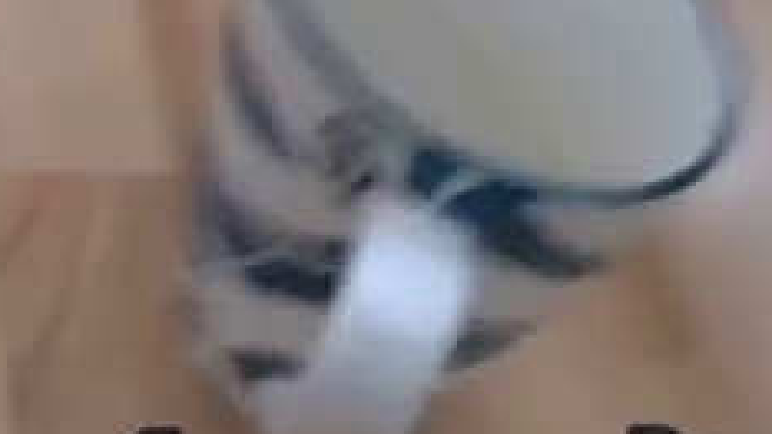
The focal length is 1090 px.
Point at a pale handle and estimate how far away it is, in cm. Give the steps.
Position in the image: (342, 409)
Edge pixels: (330, 314), (440, 376)
Apparent size = √((440 - 330)² + (376 - 314)²) = 126 px
Actual size ≈ 1.8 cm
Distance from the camera = focal length · actual size / apparent size = 1090 · 1.8 / 126 = 15.6 cm
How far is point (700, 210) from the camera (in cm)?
33.1
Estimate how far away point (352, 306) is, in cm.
14.8
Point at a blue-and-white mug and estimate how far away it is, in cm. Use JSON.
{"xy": [402, 163], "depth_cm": 15.3}
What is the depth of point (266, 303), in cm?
19.1
